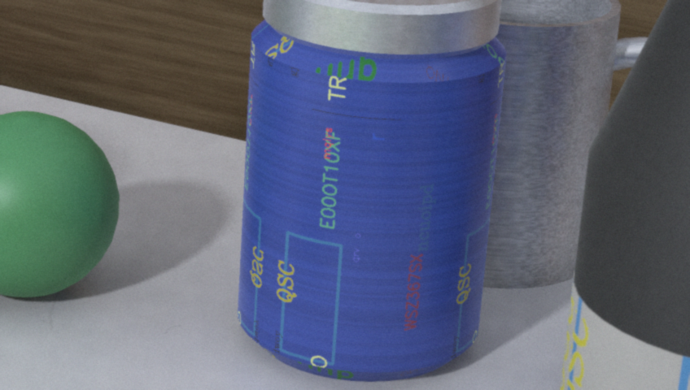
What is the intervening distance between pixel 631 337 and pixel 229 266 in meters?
0.316

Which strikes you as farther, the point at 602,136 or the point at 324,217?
the point at 324,217

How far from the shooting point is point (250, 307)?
552 mm

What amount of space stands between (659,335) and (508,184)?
0.966 ft

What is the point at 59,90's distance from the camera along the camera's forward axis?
3.839 feet

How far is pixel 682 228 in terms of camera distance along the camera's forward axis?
0.986ft

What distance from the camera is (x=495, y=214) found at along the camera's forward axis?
605 millimetres

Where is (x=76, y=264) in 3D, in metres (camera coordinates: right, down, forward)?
(-0.080, 0.021, 0.566)

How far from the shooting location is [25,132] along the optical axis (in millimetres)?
561

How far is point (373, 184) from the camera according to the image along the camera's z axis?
0.517 meters

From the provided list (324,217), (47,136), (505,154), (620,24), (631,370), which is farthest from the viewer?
(620,24)

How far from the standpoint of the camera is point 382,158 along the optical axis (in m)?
0.515

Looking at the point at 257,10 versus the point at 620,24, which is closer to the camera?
the point at 620,24

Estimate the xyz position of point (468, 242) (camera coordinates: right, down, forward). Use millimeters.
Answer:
(35, 14, 539)

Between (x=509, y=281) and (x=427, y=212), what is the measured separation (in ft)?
0.320

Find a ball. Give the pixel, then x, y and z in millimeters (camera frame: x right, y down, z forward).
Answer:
(51, 204), at (-86, 3, 554)

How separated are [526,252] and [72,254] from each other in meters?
0.147

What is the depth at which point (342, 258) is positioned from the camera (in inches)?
20.71
